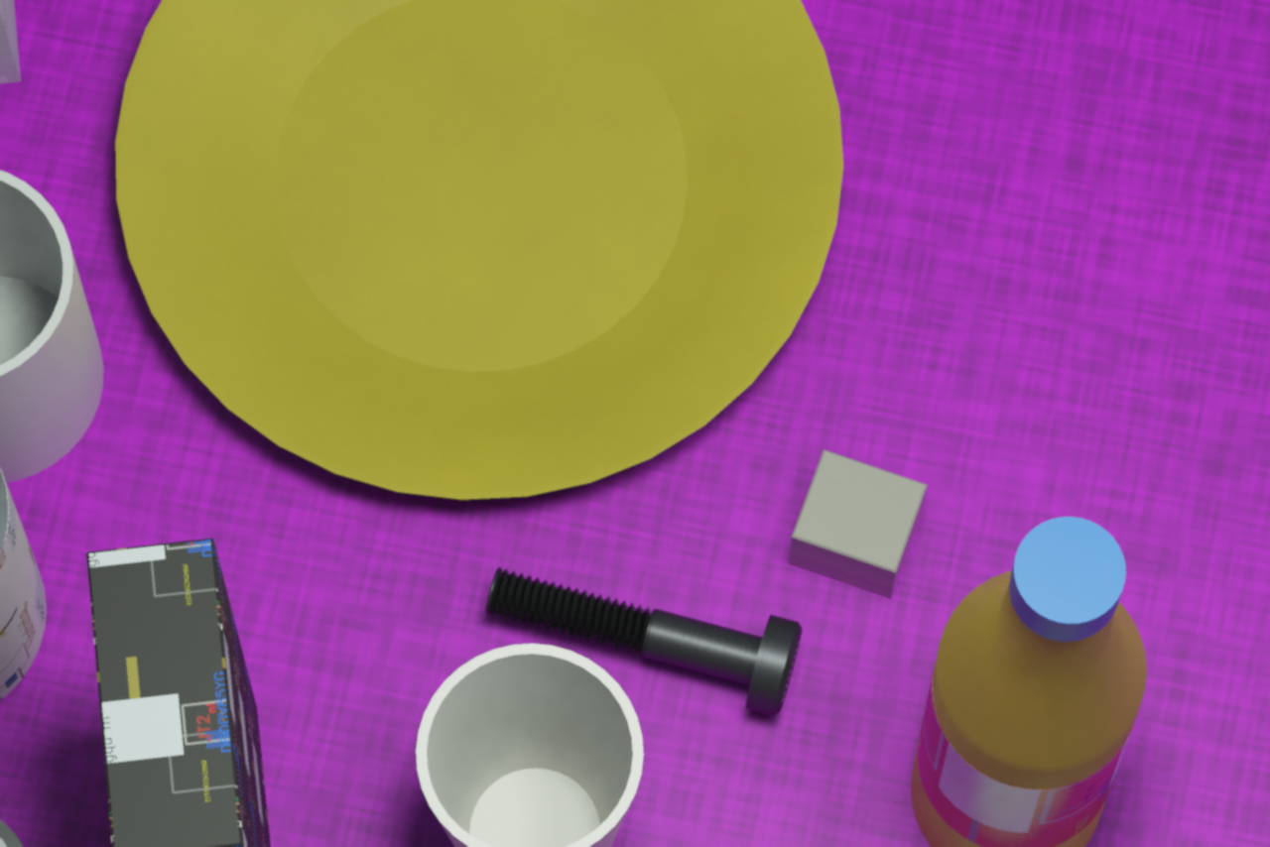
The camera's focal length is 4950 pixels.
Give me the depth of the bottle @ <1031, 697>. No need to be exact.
5 feet.
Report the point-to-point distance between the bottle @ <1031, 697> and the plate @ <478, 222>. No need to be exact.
1 foot.
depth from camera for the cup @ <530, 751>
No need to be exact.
5 feet.
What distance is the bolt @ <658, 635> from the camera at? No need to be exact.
5 feet.
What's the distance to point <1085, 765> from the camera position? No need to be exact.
5 feet.
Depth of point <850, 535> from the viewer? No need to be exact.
5 feet.
